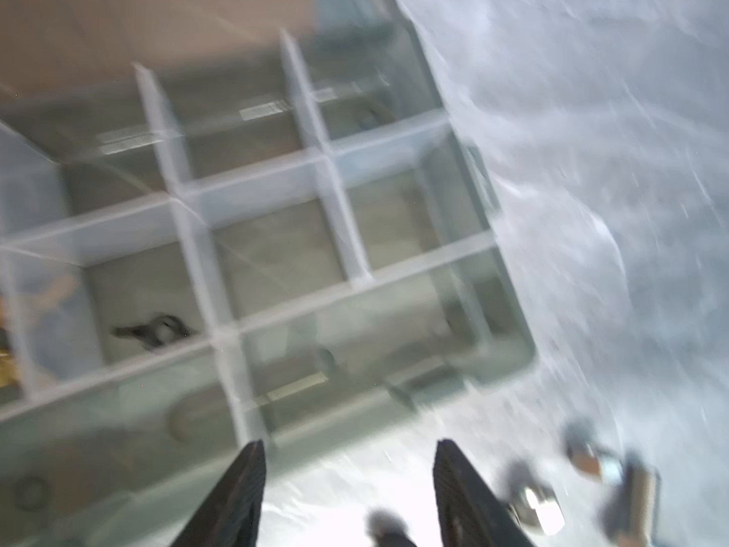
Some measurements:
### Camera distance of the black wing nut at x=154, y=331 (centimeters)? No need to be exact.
About 19 centimeters from the camera.

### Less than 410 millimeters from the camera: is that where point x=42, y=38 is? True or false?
true

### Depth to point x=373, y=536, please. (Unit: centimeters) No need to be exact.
The depth is 20 centimeters.

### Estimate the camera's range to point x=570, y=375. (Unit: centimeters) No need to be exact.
It's about 24 centimeters away.

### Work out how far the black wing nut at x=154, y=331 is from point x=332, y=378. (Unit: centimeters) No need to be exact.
approx 11 centimeters

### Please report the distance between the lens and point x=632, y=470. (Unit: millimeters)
Roughly 235 millimeters.

